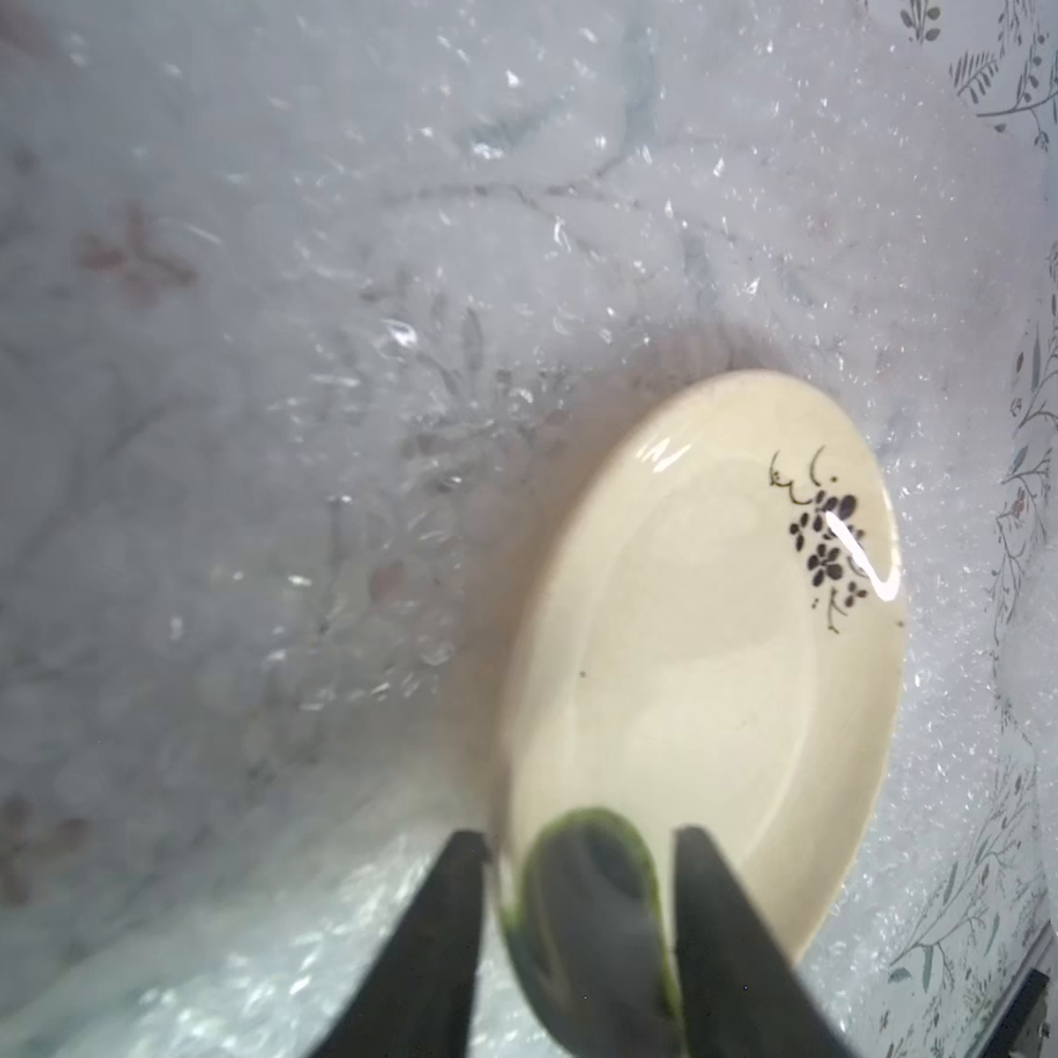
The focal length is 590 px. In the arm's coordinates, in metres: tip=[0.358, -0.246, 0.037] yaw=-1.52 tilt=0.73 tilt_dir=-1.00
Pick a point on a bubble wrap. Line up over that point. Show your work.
Bubble wrap: at (249, 288)
Going straight down, the gripper lands at: (547, 804)
Offset right in the image ≈ -0.040 m
Offset up in the image ≈ 0.082 m
Image right, in the arm's axes = (cos(yaw), sin(yaw)) = (cos(-1.52), sin(-1.52)) = (0.051, -0.999)
Image up, in the arm's axes = (-sin(yaw), cos(yaw)) = (0.999, 0.051)
Move = offset right * image right + offset up * image up = -0.040 * (0.051, -0.999) + 0.082 * (0.999, 0.051) = (0.080, 0.044) m
New position = tip + move = (0.358, -0.246) + (0.080, 0.044) = (0.438, -0.202) m
Length of the move = sqrt(0.080^2 + 0.044^2) = 0.091 m
Lined up before the move (within 0.02 m)? 0.091 >= 0.02, so no
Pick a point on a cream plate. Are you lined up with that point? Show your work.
Cream plate: at (707, 659)
Going straight down, the gripper lands at: (547, 804)
Offset right in the image ≈ 0.053 m
Offset up in the image ≈ 0.012 m
Image right, in the arm's axes = (cos(yaw), sin(yaw)) = (cos(-1.52), sin(-1.52)) = (0.051, -0.999)
Image up, in the arm's axes = (-sin(yaw), cos(yaw)) = (0.999, 0.051)
Move = offset right * image right + offset up * image up = 0.053 * (0.051, -0.999) + 0.012 * (0.999, 0.051) = (0.015, -0.052) m
New position = tip + move = (0.358, -0.246) + (0.015, -0.052) = (0.373, -0.298) m
Length of the move = sqrt(0.015^2 + (-0.052)^2) = 0.054 m
Lined up (within 0.02 m)? 0.054 >= 0.02, so no
